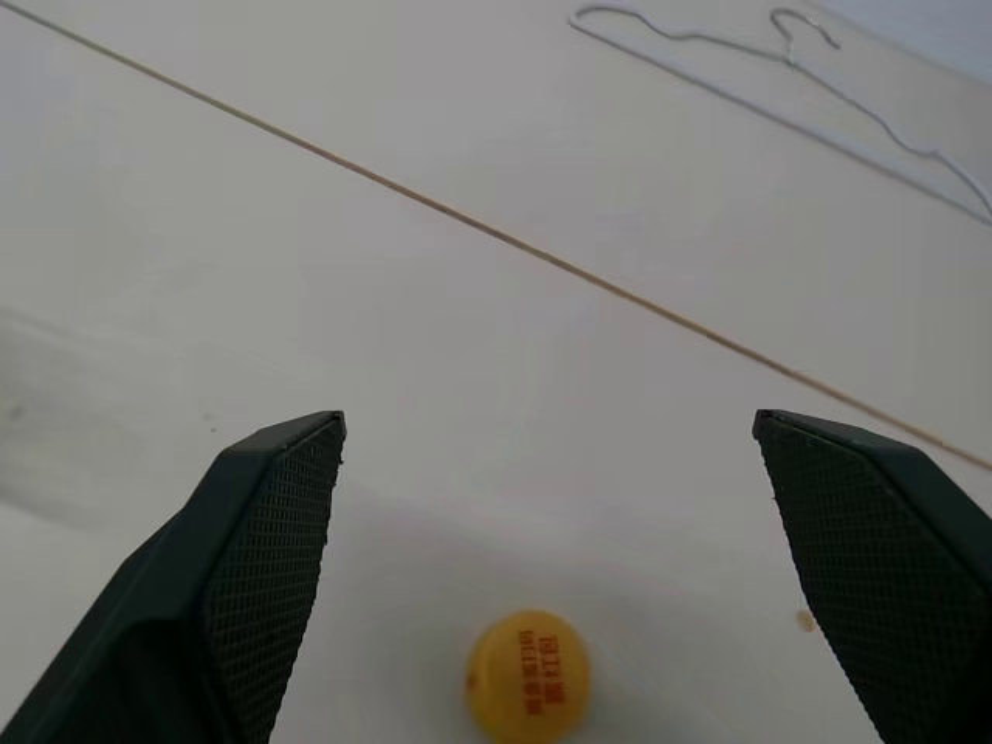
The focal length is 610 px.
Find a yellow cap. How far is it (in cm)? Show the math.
Location: (529, 665)
Opposite edges: (467, 677), (588, 677)
Apparent size = 588 - 467 = 121 px
True size ≈ 2.7 cm
Distance from the camera = focal length × true size / apparent size = 610 × 2.7 / 121 = 13.6 cm
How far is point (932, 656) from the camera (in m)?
0.063
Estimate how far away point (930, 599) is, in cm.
6.3
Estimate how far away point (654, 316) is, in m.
0.229
